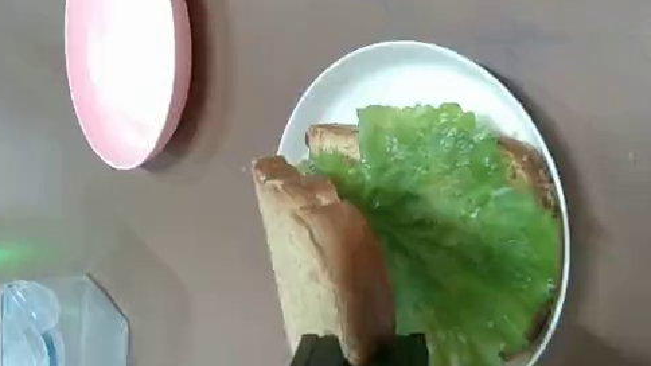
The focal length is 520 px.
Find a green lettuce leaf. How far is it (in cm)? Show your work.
Position in the image: (453, 221)
Opposite edges: (382, 107), (520, 350)
Apparent size = √((520 - 382)² + (350 - 107)²) = 279 px
Real size ≈ 12.2 cm
Distance = focal length × real size / apparent size = 520 × 12.2 / 279 = 22.7 cm
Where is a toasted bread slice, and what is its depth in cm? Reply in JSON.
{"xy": [525, 159], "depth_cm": 21.4}
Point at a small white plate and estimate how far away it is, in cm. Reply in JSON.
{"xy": [367, 73], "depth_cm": 27.0}
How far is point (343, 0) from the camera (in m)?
0.294
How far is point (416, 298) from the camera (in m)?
0.226
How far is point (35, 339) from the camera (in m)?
0.486
